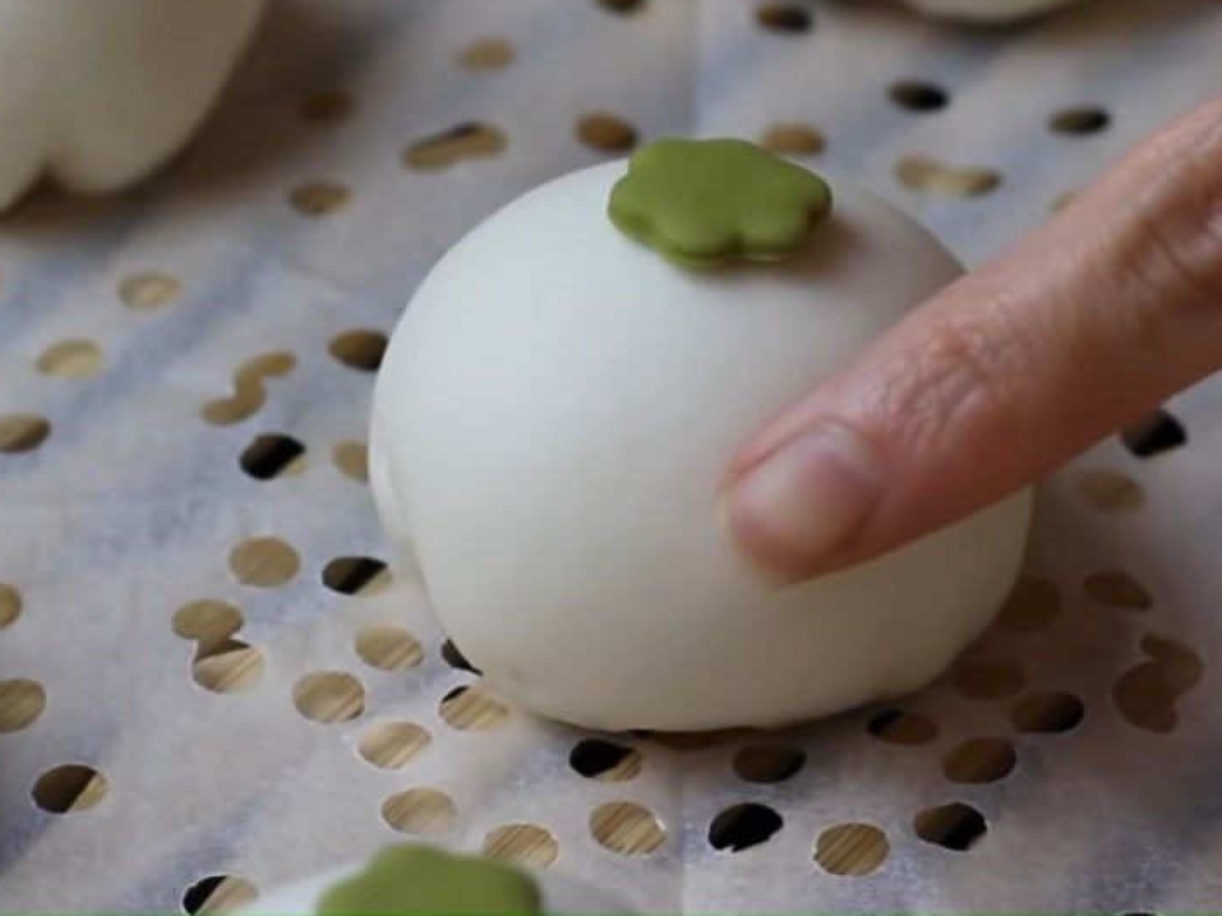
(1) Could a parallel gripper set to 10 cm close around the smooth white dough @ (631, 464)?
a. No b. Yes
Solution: b.
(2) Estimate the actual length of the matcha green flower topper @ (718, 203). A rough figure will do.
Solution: 2 cm
